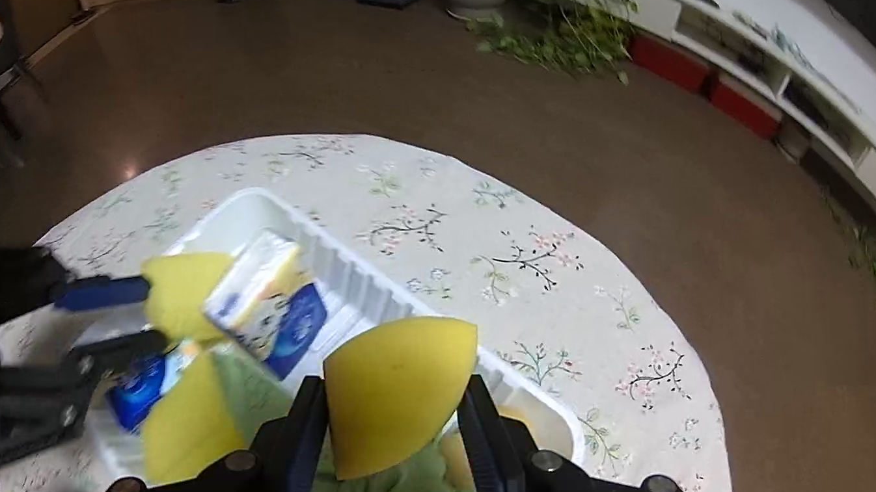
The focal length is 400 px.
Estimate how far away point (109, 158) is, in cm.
114.2
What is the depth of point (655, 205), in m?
0.86
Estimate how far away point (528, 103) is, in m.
1.07
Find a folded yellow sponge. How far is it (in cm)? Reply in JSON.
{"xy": [397, 394], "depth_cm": 10.5}
